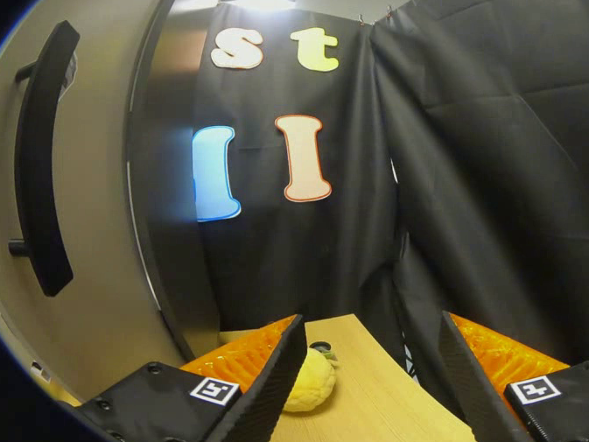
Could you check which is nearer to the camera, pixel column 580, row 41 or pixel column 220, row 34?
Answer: Pixel column 580, row 41
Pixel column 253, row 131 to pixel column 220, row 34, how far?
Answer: Approx. 47.8 cm
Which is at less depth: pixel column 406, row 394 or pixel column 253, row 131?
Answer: Pixel column 406, row 394
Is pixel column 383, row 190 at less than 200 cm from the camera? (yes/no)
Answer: Yes
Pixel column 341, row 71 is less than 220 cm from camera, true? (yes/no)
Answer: Yes
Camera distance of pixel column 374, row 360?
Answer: Approx. 60.5 cm
